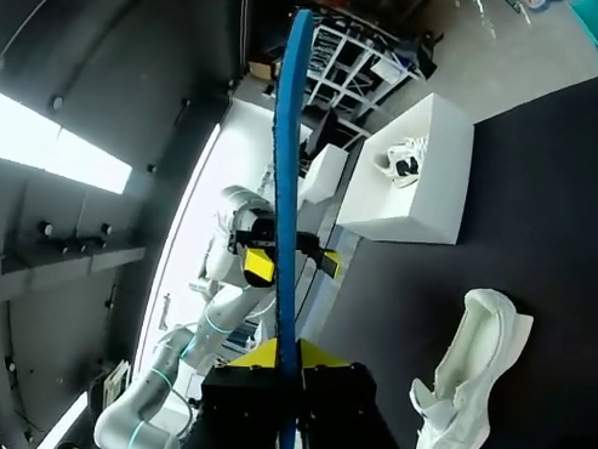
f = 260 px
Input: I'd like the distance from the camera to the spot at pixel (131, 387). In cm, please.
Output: I'd estimate 40.9 cm.
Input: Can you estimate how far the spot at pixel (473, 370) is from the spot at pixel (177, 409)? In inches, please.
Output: It's about 224.4 in.
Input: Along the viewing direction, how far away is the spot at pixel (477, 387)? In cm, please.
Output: 19.5 cm, roughly.
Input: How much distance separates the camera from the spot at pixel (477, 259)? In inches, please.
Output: Roughly 14.9 in from the viewpoint.
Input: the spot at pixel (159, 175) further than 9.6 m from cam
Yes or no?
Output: no
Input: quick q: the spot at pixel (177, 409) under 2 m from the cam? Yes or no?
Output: no
